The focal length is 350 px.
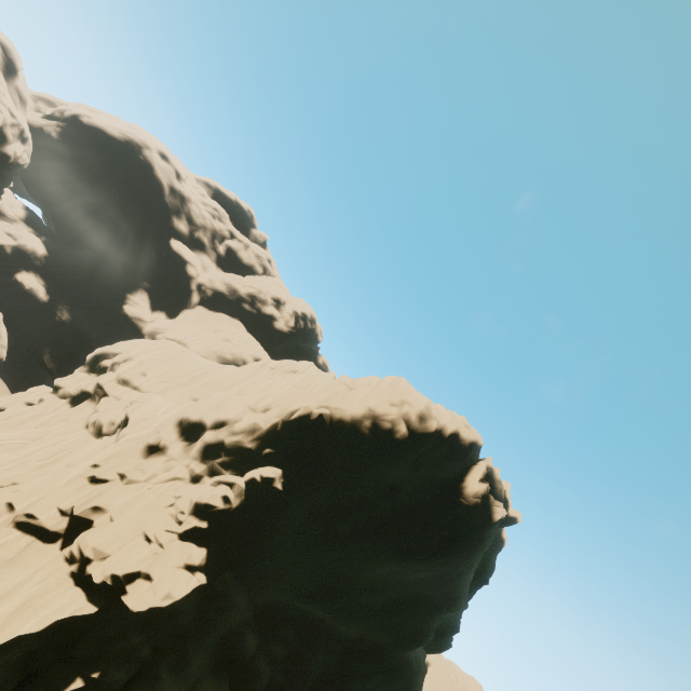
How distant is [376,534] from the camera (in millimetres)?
20172

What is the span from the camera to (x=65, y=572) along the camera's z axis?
15.3m

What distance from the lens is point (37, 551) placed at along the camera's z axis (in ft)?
51.1

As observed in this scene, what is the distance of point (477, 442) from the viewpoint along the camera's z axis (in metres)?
25.3

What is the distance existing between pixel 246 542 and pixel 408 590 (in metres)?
11.9

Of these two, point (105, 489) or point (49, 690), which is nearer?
point (49, 690)

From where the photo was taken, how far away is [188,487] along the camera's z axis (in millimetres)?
20047

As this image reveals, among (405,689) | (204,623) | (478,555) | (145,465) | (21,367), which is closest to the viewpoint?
(204,623)

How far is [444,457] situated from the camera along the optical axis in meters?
23.4

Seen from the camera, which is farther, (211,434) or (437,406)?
(437,406)

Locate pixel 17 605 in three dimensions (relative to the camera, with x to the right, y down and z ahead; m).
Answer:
(-12.10, 9.59, 12.76)

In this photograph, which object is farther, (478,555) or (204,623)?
(478,555)

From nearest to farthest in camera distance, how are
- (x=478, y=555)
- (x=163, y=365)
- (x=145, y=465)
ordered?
(x=145, y=465)
(x=478, y=555)
(x=163, y=365)

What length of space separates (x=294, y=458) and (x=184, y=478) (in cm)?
700

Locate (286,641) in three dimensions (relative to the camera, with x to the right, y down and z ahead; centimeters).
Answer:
(-361, 1819, 2120)

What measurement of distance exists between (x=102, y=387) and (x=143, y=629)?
23.4 meters

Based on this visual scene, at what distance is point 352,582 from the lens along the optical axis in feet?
72.1

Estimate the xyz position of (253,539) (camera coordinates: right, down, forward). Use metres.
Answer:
(-4.98, 10.45, 18.62)

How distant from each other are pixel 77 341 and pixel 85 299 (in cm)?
1109

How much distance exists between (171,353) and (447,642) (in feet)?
139

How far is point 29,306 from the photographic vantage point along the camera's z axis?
68188mm

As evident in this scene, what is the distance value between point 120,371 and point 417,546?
30683 mm

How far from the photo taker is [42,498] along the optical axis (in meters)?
17.3
